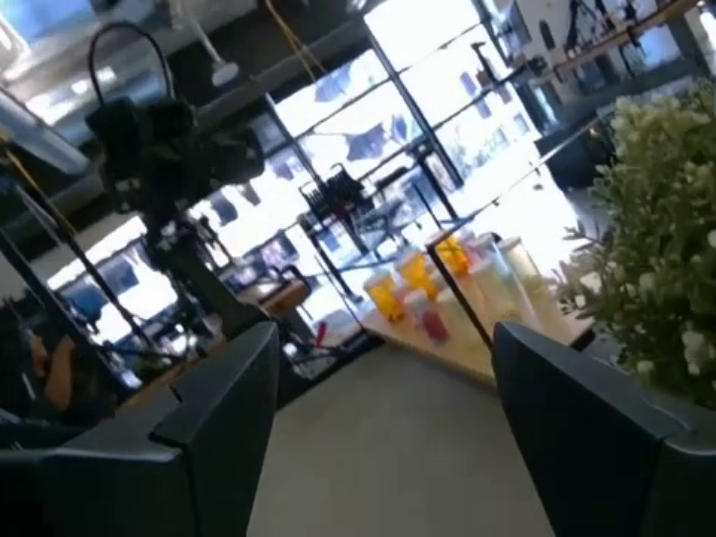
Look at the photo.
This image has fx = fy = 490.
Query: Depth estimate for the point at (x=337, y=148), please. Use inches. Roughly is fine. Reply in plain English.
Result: The estimated depth of the point at (x=337, y=148) from the camera is 167in.
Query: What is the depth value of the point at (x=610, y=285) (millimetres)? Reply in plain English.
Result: Looking through the camera, the point at (x=610, y=285) is about 202mm away.
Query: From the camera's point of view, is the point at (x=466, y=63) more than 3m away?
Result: yes
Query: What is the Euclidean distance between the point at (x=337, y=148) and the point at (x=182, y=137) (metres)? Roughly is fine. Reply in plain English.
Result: The 3D distance between the point at (x=337, y=148) and the point at (x=182, y=137) comes to 3.88m.
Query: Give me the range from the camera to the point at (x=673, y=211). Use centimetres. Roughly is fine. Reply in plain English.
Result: The distance from the camera to the point at (x=673, y=211) is 17cm.
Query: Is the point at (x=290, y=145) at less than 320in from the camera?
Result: yes
